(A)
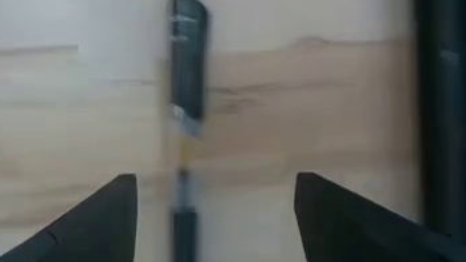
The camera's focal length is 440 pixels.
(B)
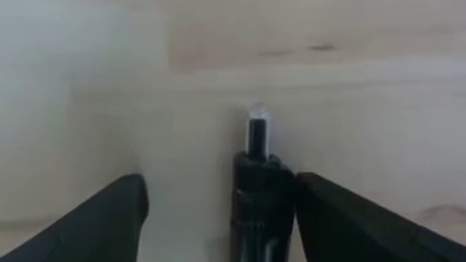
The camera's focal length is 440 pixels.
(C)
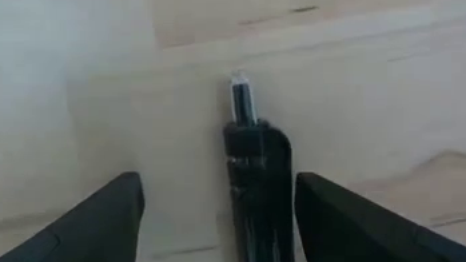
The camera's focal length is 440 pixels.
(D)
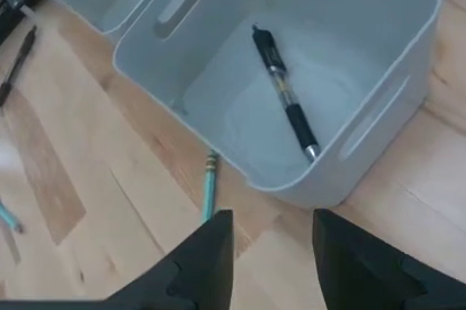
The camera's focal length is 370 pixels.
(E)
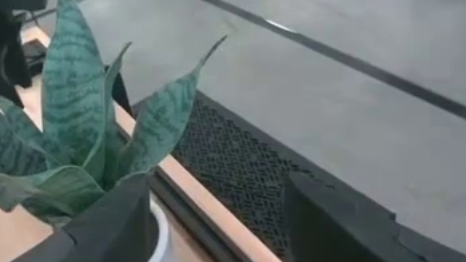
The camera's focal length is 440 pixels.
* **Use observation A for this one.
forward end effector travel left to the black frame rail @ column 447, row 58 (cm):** 6.9
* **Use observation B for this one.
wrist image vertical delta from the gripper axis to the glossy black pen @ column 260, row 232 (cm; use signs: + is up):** -0.5
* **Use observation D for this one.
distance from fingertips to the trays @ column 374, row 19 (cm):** 18.8
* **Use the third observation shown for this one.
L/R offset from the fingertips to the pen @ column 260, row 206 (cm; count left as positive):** -0.9
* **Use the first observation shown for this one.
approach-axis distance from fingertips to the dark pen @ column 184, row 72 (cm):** 7.3
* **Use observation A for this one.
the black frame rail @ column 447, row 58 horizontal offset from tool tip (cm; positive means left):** -9.6
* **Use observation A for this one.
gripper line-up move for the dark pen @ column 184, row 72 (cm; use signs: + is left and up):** +0.7, +1.0
